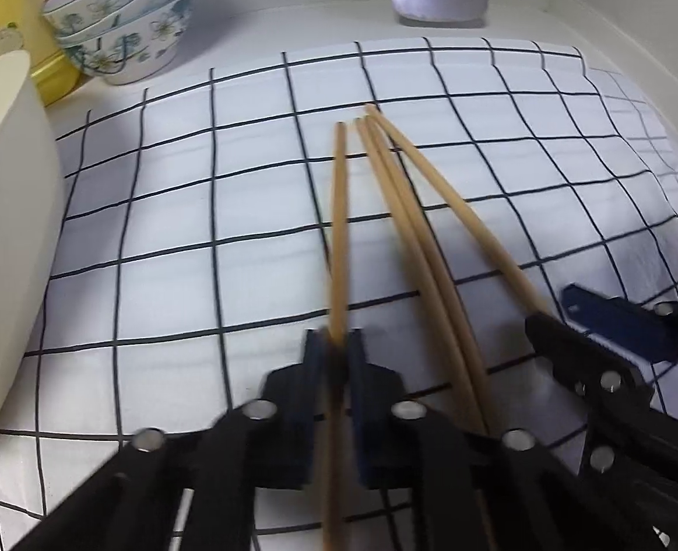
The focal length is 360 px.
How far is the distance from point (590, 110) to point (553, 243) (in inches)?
5.61

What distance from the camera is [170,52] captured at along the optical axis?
21.5 centimetres

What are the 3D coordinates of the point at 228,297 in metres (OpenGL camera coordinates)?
(-0.044, -0.009, -0.138)

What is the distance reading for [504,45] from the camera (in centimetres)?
19.7

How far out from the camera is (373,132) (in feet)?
0.579

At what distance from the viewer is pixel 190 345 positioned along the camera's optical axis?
0.128 m

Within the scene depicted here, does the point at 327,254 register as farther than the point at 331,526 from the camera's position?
Yes

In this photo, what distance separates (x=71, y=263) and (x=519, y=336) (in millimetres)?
208

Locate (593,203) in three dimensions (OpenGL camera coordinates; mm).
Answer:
(144, 38, -161)

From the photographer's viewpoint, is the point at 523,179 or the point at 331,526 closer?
the point at 331,526

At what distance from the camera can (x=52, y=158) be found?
136 mm

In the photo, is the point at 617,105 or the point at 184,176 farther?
the point at 617,105

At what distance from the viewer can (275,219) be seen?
15.4 centimetres

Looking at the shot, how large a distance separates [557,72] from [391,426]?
0.271m

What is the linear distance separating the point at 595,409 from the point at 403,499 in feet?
0.227

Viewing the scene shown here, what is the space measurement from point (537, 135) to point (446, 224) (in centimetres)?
10.4

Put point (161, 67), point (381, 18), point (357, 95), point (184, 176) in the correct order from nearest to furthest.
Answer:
1. point (184, 176)
2. point (357, 95)
3. point (161, 67)
4. point (381, 18)

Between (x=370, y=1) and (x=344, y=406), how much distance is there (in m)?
0.352

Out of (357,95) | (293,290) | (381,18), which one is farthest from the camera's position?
(381,18)

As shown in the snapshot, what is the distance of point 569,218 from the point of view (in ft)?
0.512

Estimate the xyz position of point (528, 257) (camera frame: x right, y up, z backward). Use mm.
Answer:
(86, 7, -147)

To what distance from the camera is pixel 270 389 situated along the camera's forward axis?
0.093m

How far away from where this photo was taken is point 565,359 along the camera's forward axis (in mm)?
105
